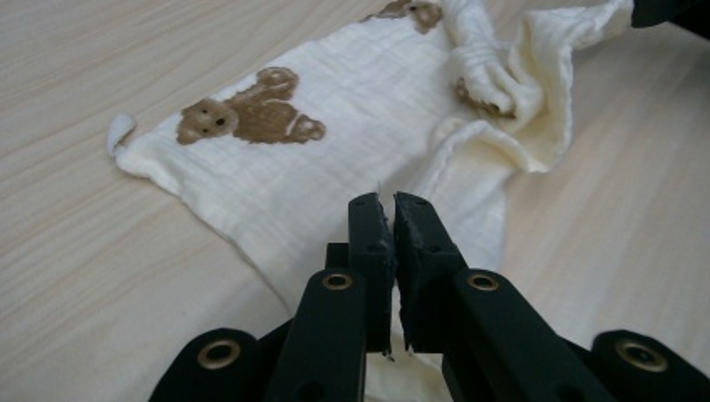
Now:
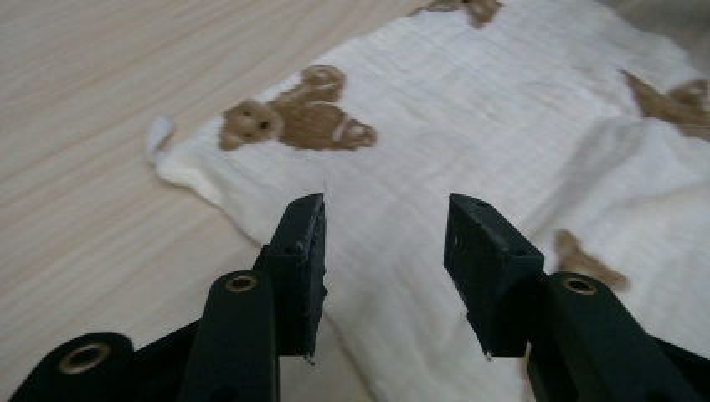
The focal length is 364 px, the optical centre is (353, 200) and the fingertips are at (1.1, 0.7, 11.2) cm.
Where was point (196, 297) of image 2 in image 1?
[152, 276]
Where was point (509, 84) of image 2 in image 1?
[447, 83]
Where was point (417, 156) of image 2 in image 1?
[362, 147]
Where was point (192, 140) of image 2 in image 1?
[151, 135]
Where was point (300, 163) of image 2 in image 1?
[253, 154]
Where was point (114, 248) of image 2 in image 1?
[75, 234]
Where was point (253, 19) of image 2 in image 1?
[214, 25]
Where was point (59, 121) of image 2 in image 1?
[23, 119]
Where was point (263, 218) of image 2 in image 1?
[216, 204]
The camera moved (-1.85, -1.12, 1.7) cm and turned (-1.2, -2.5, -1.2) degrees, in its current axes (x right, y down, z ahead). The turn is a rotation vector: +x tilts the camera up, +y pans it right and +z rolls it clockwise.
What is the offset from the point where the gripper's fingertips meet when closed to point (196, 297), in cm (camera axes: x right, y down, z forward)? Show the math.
Match in image 1: (152, 276)
Lens distortion: small
With the camera's turn undone = (152, 276) rotated by (1.2, 2.5, 1.2) degrees = (172, 263)
Parallax in y = 263 − 297 = -34 px
Pixels from centre = 263 − 200 = 63 px
Depth = (focal length × move down − pixels from centre × move ahead) ÷ parallax = (364 × (-1.12) − 63 × 1.7) ÷ (-34) = (-407.68 − 107.1) ÷ (-34) = -514.78 ÷ (-34) = 15.1 cm
Right of the camera = (x − centre x) × depth ÷ focal length = (196 − 353) × 15.1 ÷ 364 = -6.5 cm
Down from the camera = (y − centre y) × depth ÷ focal length = (297 − 200) × 15.1 ÷ 364 = 4.0 cm
Offset = (right, down, depth) − fingertips = (-6.5, 4.0, 15.1) − (1.1, 0.7, 11.2) = (-7.6, 3.3, 3.9) cm
Between the fingers? no
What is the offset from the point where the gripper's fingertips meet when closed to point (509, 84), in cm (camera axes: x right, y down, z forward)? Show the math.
Match in image 1: (447, 83)
Lens distortion: small
With the camera's turn undone = (447, 83) rotated by (1.2, 2.5, 1.2) degrees = (467, 75)
Parallax in x = 467 − 509 = -42 px
Pixels from centre = 467 − 353 = 114 px
Depth = (focal length × move right − pixels from centre × move ahead) ÷ parallax = (364 × (-1.85) − 114 × 1.7) ÷ (-42) = (-673.4 − 193.8) ÷ (-42) = -867.2 ÷ (-42) = 20.6 cm
Right of the camera = (x − centre x) × depth ÷ focal length = (509 − 353) × 20.6 ÷ 364 = 8.8 cm
Down from the camera = (y − centre y) × depth ÷ focal length = (84 − 200) × 20.6 ÷ 364 = -6.6 cm
Offset = (right, down, depth) − fingertips = (8.8, -6.6, 20.6) − (1.1, 0.7, 11.2) = (7.7, -7.3, 9.4) cm
Between the fingers? no
